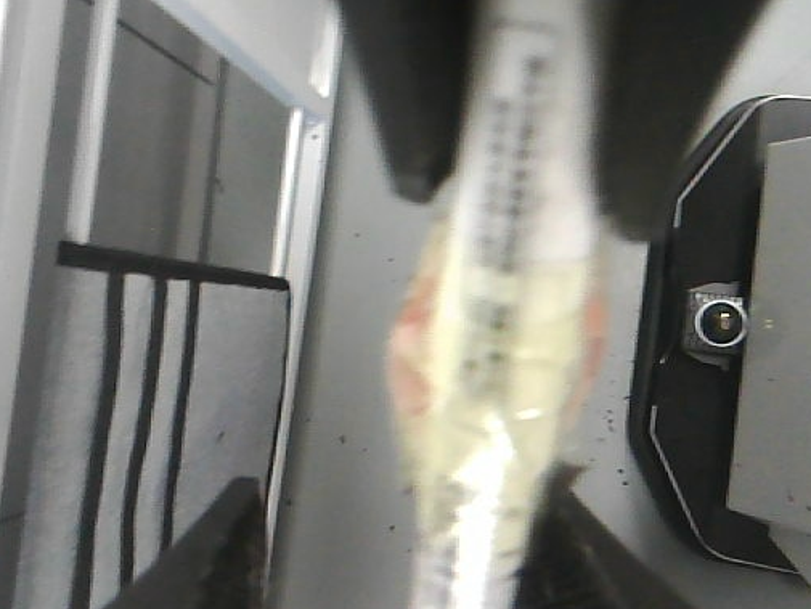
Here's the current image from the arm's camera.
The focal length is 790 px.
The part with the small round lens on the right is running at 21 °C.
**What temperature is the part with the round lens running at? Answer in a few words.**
21 °C

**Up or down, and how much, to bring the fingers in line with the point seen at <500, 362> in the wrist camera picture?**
3.9 cm up

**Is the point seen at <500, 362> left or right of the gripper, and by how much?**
1.1 cm to the right

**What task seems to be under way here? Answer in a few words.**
Picking up or moving a wrapped item

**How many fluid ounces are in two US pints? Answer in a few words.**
32 US fluid ounces

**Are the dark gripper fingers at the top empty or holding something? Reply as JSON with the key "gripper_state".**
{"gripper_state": "holding something"}

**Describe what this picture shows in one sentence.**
Dark gripper fingers hold a blurry, shiny wrapped item with pale yellow and reddish parts above a grey surface, with a black-striped white panel on the left and a small round lens in a black frame on the right.

